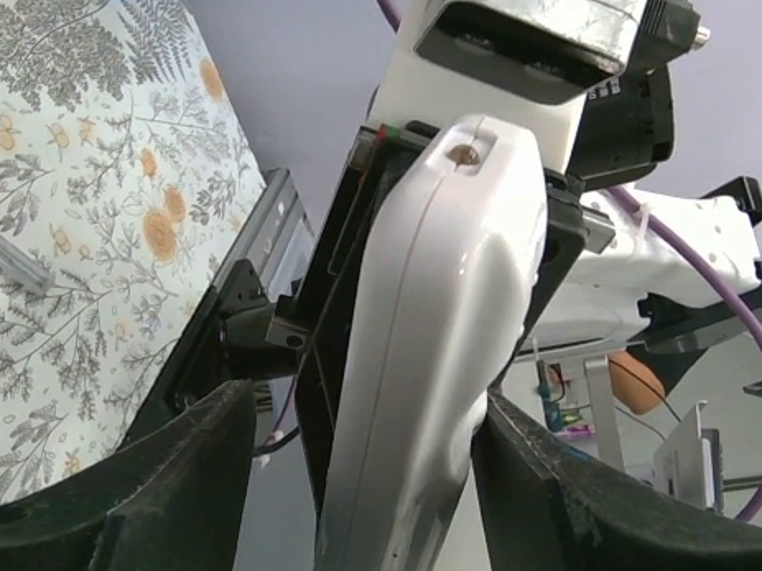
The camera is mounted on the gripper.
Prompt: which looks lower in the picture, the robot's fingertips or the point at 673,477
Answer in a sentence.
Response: The point at 673,477 is lower in the picture.

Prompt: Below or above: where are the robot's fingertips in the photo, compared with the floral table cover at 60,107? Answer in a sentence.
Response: In the photo, the robot's fingertips are below the floral table cover at 60,107.

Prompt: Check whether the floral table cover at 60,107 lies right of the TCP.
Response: no

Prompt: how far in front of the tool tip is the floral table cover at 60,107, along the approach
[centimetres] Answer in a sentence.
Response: Along the gripper's pointing direction, the floral table cover at 60,107 lies ahead of the fingertips by 27.3 cm.

